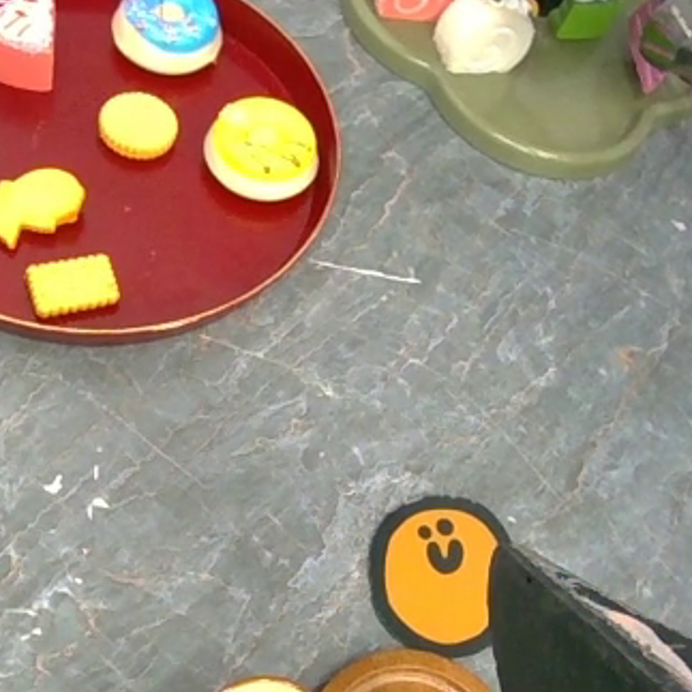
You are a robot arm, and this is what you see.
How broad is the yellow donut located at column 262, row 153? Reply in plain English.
Roughly 6.7 cm.
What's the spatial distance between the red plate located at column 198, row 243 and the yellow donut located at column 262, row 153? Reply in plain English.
Roughly 6.5 cm.
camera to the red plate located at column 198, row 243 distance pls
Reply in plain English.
That's 54.6 cm.
